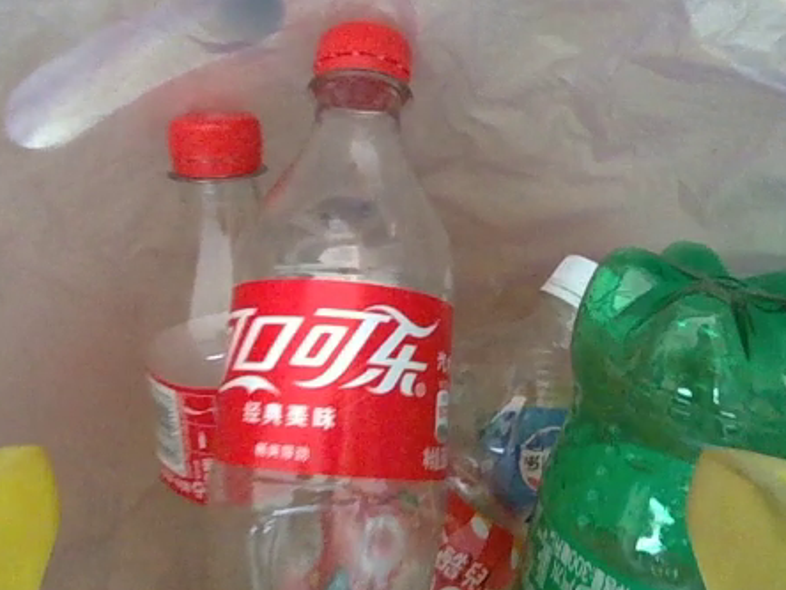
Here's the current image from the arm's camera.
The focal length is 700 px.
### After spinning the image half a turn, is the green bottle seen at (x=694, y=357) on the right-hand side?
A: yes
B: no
B

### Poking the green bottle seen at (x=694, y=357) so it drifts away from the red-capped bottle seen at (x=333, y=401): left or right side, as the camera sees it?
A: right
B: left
B

